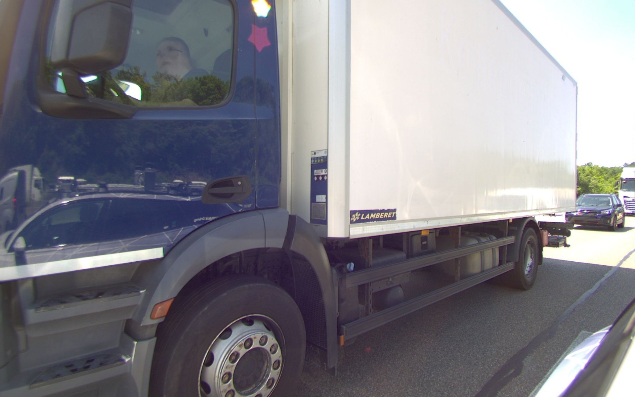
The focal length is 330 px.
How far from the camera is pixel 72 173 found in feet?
4.76

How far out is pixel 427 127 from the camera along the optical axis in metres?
3.13

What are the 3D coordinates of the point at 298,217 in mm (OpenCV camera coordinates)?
(-127, 186, 2813)

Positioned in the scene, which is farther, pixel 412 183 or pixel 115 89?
pixel 412 183

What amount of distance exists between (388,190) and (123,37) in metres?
2.06

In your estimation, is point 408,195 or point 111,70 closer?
point 111,70

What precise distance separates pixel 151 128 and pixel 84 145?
30 cm

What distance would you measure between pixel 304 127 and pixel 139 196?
5.06ft

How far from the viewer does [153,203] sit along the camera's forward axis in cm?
164

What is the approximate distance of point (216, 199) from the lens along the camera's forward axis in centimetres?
184

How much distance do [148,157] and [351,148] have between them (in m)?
1.37

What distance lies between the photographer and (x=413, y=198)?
296 cm

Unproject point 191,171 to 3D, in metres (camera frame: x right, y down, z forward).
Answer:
(-0.67, -0.12, 1.81)

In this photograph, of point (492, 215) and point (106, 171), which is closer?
point (106, 171)

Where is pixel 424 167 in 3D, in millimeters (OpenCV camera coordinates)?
(1043, -244, 3081)

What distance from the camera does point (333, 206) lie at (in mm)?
2501

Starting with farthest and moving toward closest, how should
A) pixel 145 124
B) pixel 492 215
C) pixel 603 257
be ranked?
pixel 603 257, pixel 492 215, pixel 145 124

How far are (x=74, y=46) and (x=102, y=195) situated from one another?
24.6 inches

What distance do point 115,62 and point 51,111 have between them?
408 millimetres

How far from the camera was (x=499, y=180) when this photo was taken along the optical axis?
4.24 metres

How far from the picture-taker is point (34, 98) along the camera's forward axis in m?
1.37

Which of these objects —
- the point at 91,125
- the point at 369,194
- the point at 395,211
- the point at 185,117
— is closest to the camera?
the point at 91,125

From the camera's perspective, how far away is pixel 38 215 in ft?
4.59
